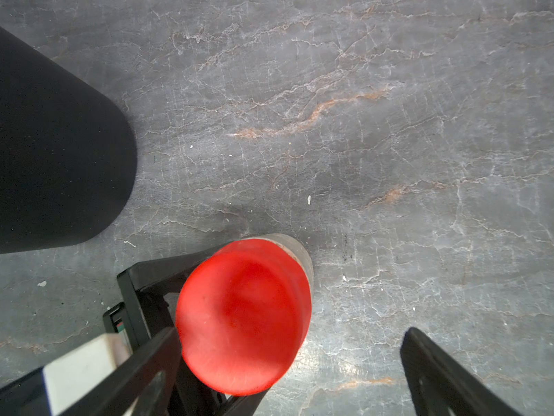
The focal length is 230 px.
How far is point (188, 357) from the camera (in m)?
0.113
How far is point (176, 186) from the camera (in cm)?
26.1
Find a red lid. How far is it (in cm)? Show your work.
Pixel: (243, 311)
Edges: (185, 282), (299, 347)
Size in the image = √((299 − 185)² + (347 − 282)²) = 131 px
Actual size ≈ 6.3 cm
Depth = focal length × actual size ÷ size in the image = 230 × 6.3 ÷ 131 = 11.1 cm
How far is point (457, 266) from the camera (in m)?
0.224
